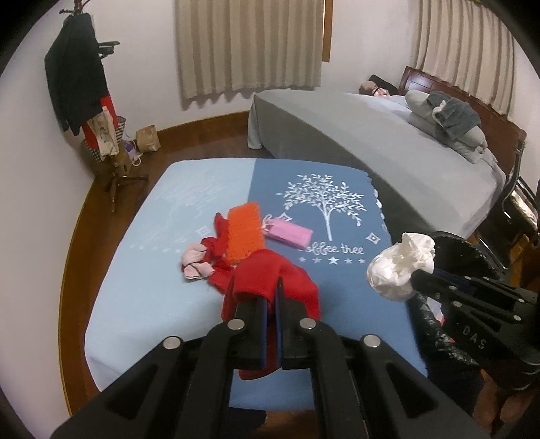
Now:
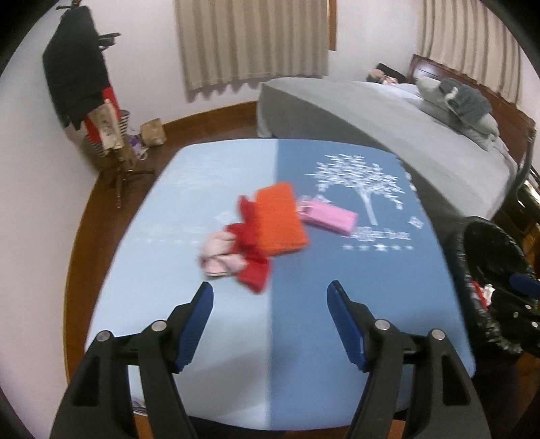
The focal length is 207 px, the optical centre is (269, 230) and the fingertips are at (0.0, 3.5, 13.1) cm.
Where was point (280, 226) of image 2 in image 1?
[245, 241]
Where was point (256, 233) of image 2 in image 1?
[225, 245]
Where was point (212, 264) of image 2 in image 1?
[189, 269]
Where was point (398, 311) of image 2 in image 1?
[342, 317]
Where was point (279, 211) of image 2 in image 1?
[246, 227]
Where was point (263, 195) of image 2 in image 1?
[234, 213]
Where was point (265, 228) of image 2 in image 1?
[232, 242]
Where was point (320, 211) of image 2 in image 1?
[280, 229]
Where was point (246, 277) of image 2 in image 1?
[214, 281]
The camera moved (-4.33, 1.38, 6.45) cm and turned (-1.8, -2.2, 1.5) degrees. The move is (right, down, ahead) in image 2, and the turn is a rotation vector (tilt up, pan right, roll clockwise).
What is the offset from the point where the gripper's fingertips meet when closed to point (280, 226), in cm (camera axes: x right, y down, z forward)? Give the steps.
Same point in image 1: (245, 241)
Lens distortion: small
With the camera's turn undone = (245, 241) rotated by (1.8, 2.2, -1.5) degrees = (253, 235)
Parallax in x = 253 - 280 = -27 px
Pixels from centre = 253 - 269 = -16 px
Depth = (focal length * move right - pixels from centre * move ahead) / parallax = (207 * (-4.33) - (-16) * 6.45) / (-27) = (-896.31 - (-103.2)) / (-27) = -793.11 / (-27) = 29.4 cm
Right of the camera = (x - centre x) * depth / focal length = (280 - 269) * 29.4 / 207 = 1.6 cm
Down from the camera = (y - centre y) * depth / focal length = (226 - 230) * 29.4 / 207 = -0.6 cm
Offset = (right, down, depth) - fingertips = (1.6, -0.6, 29.4) - (0.0, 3.5, 13.1) = (1.6, -4.1, 16.3) cm
Between the fingers? no
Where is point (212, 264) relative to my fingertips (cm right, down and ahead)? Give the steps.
Same point in image 1: (189, 269)
Lens distortion: too large to triangulate
Estimated depth ≈ 24.7 cm
Right of the camera ≈ -7.0 cm
Down from the camera ≈ 4.2 cm
Offset = (right, down, depth) - fingertips = (-7.0, 4.2, 24.7) - (0.0, 3.5, 13.1) = (-7.0, 0.7, 11.6) cm
Between the fingers? no
